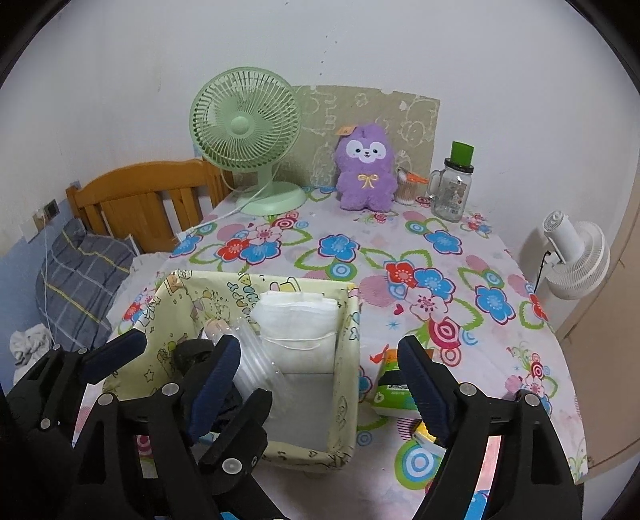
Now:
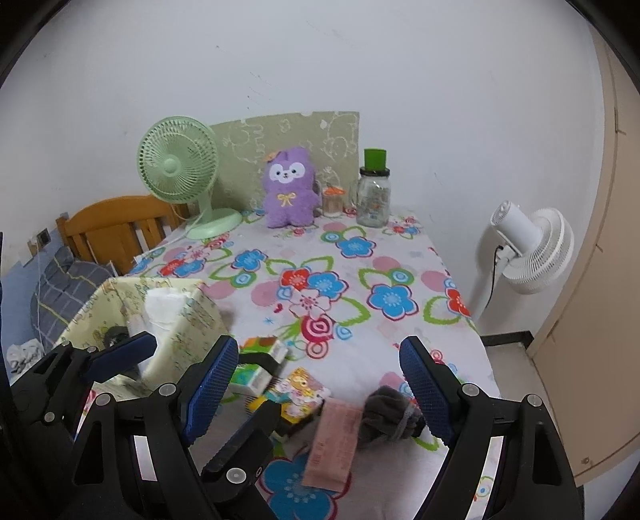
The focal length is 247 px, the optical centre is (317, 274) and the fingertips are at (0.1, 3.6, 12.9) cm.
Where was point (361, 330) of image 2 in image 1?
[480, 334]
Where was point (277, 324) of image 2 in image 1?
[403, 328]
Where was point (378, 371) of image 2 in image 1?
[503, 376]
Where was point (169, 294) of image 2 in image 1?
[303, 302]
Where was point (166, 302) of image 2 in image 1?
[300, 314]
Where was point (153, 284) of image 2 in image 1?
[264, 285]
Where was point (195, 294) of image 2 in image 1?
[355, 306]
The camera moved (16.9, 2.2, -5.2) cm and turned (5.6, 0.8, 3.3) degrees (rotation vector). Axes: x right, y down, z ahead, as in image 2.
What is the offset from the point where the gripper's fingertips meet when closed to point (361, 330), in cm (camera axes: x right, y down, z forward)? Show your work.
Same point in image 1: (480, 334)
Lens distortion: too large to triangulate
Depth by eye ≈ 32.7 cm
Right of the camera ≈ 5.9 cm
Down from the camera ≈ 7.6 cm
Offset = (right, down, depth) - fingertips = (5.9, 7.6, 32.7) - (0.1, 3.6, 12.9) = (5.8, 4.0, 19.8) cm
Between the fingers? no
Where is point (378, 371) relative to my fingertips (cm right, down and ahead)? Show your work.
Same point in image 1: (503, 376)
Lens distortion: too large to triangulate
Depth by eye ≈ 27.1 cm
Right of the camera ≈ 7.2 cm
Down from the camera ≈ 11.5 cm
Offset = (right, down, depth) - fingertips = (7.2, 11.5, 27.1) - (0.1, 3.6, 12.9) = (7.1, 7.9, 14.2) cm
Between the fingers? no
